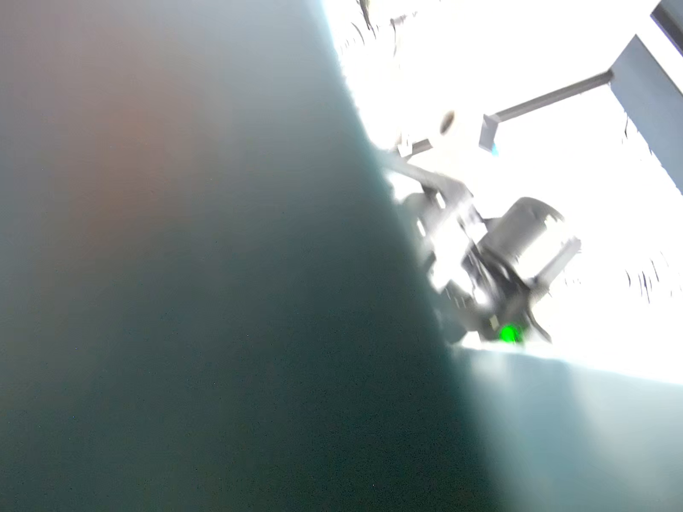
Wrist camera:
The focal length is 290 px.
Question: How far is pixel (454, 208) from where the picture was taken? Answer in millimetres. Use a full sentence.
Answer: Measured from the camera, pixel (454, 208) is 196 mm away.

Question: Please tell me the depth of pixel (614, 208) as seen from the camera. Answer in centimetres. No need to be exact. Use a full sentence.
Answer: From where the picture was taken, pixel (614, 208) is about 70 cm away.

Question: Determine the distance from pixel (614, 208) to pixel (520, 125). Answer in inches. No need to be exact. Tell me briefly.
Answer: Straight-line distance, pixel (614, 208) to pixel (520, 125): 12 in.

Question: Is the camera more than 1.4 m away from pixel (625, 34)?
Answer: nope

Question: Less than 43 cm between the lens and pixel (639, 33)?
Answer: nope

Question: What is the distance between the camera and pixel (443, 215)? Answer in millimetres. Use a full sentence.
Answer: The camera is separated from pixel (443, 215) by 193 mm.

